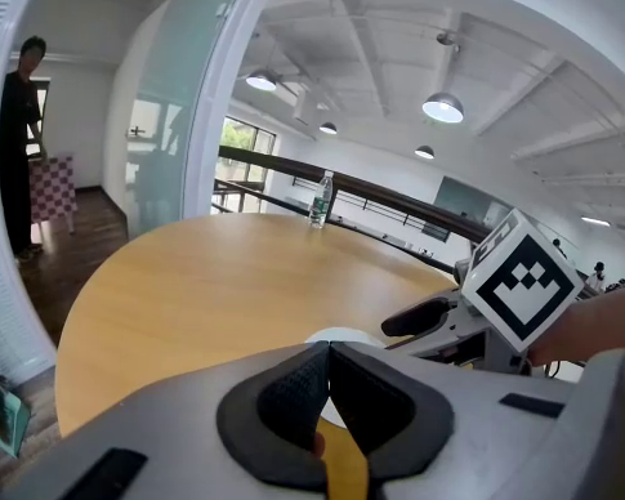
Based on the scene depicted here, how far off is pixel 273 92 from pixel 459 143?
5169mm

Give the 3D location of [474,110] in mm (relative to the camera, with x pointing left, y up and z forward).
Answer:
(-3737, 3295, 3049)

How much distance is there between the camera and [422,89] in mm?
3175

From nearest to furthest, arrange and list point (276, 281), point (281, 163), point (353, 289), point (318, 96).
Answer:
1. point (276, 281)
2. point (353, 289)
3. point (281, 163)
4. point (318, 96)

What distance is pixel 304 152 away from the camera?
5.875m

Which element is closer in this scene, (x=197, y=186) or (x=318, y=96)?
(x=197, y=186)

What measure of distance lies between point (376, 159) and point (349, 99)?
1906mm

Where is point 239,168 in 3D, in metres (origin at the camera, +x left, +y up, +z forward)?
(2.118, 2.321, 5.172)

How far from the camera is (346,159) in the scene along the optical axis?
563.3cm

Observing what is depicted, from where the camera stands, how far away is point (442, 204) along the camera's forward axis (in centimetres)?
523.9

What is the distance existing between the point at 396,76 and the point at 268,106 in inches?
123.54

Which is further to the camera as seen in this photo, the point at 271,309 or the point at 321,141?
the point at 321,141

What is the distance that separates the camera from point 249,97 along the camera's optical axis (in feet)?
12.129

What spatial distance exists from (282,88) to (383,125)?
3240 mm

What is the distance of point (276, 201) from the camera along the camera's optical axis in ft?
3.480

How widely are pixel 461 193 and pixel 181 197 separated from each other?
22.277ft

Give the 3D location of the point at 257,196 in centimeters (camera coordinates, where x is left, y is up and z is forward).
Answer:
(32.7, 31.2, 110.4)

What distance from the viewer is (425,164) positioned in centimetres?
496.9

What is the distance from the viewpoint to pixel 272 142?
5.768 m

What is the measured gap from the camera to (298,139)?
18.911 ft

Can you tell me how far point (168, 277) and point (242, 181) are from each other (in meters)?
5.878

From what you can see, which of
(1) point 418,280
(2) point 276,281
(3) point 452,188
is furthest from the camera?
(3) point 452,188
